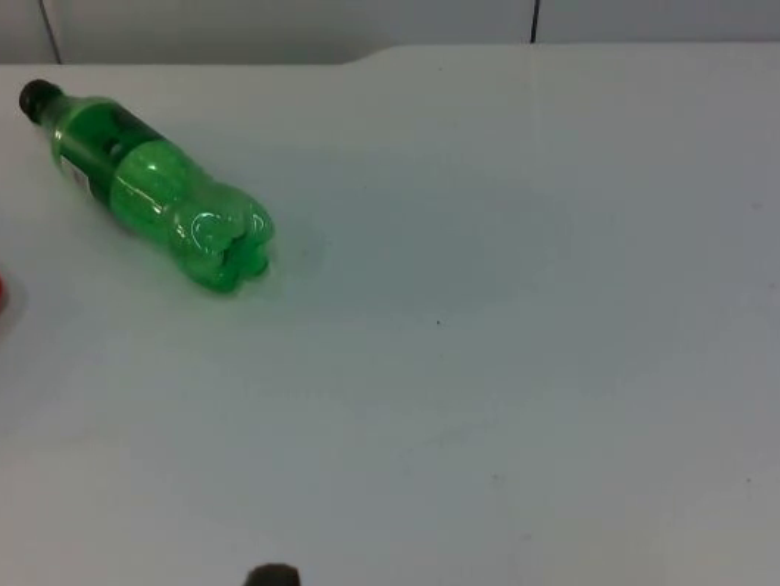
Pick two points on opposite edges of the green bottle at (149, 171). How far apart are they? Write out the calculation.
Physical size ≈ 5.7 cm
Edges: (115, 216), (171, 144)
Apparent size = √((171 - 115)² + (216 - 144)²) = 91 px
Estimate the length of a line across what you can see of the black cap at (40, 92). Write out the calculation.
Physical size ≈ 2.7 cm
Edges: (25, 112), (49, 82)
Apparent size = √((49 - 25)² + (112 - 82)²) = 38 px
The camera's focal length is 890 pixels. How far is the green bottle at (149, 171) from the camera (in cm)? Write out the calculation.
Distance = focal length × physical size / apparent size = 890 × 5.7 / 91 = 55.7 cm
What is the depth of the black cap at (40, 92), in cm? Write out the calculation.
Distance = focal length × physical size / apparent size = 890 × 2.7 / 38 = 63.2 cm
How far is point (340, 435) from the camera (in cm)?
48.3
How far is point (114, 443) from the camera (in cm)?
48.6
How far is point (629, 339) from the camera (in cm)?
51.6
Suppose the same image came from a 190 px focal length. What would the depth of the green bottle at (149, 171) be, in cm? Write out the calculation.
Distance = focal length × physical size / apparent size = 190 × 5.7 / 91 = 11.9 cm
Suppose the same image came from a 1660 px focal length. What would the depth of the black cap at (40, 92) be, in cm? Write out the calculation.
Distance = focal length × physical size / apparent size = 1660 × 2.7 / 38 = 117.9 cm
